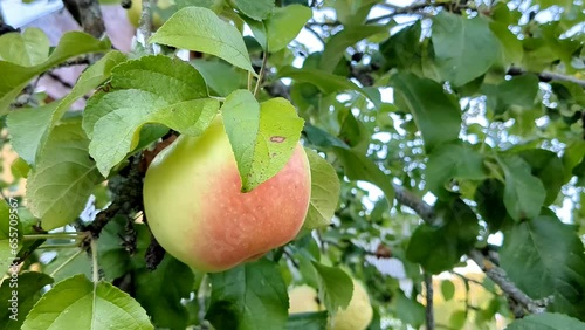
Can you tell me whether the dark green leaf seen at (62, 177) or the green leaf seen at (145, 107) is closer to the camera?

the green leaf

Any idea how far the green leaf seen at (145, 107) is from the dark green leaf seen at (62, 177)? (Unit: inches)

3.6 inches

How wide do my fingers need to spread to hold the green leaf seen at (145, 107)? (Unit: inches)

1.4 inches

Does the ripe apple seen at (220, 203) stretch wider than 5 inches? Return a boolean.

false

